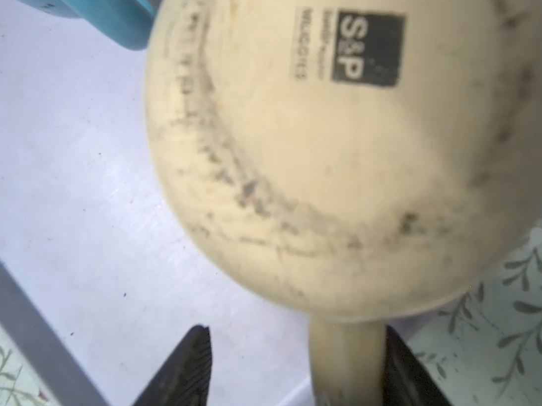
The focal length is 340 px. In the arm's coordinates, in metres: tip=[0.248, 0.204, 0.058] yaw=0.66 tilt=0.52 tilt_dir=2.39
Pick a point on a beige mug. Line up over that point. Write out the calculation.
Beige mug: pixel (359, 110)
Going straight down, the gripper lands at: (298, 285)
Error right in the image ≈ 0.015 m
Error up in the image ≈ 0.055 m
Image right, in the arm's axes = (cos(yaw), sin(yaw)) = (cos(0.66), sin(0.66)) = (0.790, 0.613)
Image up, in the arm's axes = (-sin(yaw), cos(yaw)) = (-0.613, 0.790)
Move = error right × image right + error up × image up = 0.015 × (0.790, 0.613) + 0.055 × (-0.613, 0.790) = (-0.022, 0.053) m
Goal = tip + move = (0.248, 0.204) + (-0.022, 0.053) = (0.226, 0.257) m
Distance to move = √((-0.022)² + 0.053²) = 0.057 m
Lined up before moving (within 0.02 m)? 0.057 ≥ 0.02, so no
